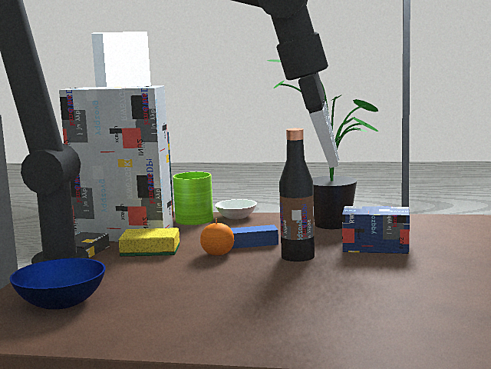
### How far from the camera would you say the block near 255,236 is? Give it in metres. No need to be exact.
1.4

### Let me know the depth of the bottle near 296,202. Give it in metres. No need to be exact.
1.2

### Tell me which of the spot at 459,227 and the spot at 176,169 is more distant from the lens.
spot at 176,169

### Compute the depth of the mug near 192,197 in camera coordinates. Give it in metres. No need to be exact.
1.5

